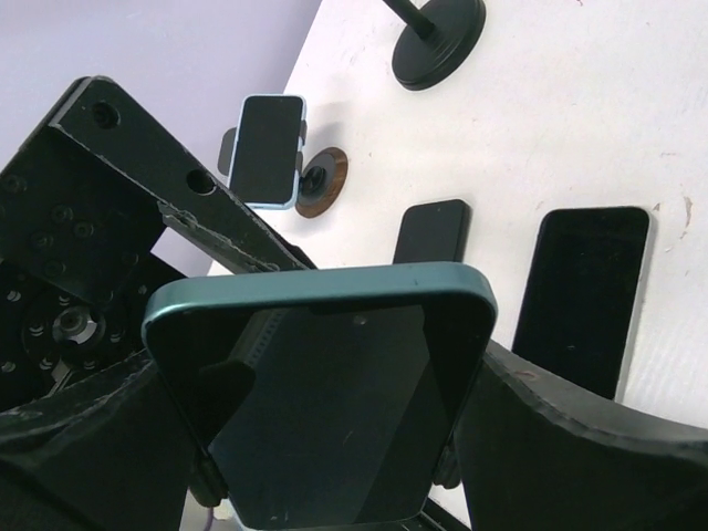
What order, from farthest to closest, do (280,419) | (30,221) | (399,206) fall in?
(399,206) → (30,221) → (280,419)

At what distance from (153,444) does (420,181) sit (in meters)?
0.403

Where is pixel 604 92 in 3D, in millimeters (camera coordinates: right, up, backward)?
(183, 127, -355)

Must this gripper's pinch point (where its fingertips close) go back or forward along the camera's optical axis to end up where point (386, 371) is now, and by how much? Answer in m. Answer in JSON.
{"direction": "back", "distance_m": 0.044}

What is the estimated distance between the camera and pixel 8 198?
13.5 centimetres

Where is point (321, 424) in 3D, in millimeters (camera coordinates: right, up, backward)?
(-8, -39, -116)

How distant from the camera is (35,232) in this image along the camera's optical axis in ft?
0.461

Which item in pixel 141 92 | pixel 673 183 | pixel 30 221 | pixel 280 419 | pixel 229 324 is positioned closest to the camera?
pixel 229 324

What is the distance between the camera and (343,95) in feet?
2.088

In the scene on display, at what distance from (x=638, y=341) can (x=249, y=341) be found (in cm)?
26.6

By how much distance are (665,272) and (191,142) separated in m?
0.668

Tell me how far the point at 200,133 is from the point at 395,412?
2.389 feet

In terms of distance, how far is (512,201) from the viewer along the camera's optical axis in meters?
0.380

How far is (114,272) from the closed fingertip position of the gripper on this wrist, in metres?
0.076

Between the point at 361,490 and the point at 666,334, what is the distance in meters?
0.220

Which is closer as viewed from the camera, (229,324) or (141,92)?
(229,324)

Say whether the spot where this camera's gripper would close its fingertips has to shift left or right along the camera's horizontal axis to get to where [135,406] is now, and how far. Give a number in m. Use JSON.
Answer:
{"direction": "left", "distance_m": 0.033}

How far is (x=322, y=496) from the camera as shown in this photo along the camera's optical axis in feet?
0.460

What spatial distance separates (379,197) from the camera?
1.649 feet

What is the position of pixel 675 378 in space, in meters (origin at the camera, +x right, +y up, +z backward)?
(0.173, -0.061, -0.262)

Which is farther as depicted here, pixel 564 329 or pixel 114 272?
pixel 564 329

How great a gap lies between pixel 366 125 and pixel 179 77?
34.5cm

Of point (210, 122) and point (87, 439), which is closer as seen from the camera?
point (87, 439)

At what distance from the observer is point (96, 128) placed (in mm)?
135

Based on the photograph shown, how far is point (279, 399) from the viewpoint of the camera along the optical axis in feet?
0.356

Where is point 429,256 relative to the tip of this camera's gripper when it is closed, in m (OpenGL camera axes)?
(0.072, 0.027, -0.267)

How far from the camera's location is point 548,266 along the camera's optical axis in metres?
0.334
